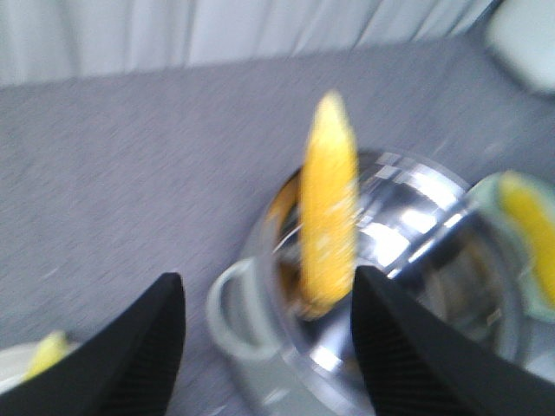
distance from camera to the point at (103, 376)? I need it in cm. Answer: 6.8
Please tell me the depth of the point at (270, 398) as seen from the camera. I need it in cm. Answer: 32.9
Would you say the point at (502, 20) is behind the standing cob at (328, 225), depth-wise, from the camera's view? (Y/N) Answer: Y.
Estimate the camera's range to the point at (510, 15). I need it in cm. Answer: 74.2
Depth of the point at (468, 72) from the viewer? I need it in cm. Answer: 80.8
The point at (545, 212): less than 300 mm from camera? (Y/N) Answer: N.
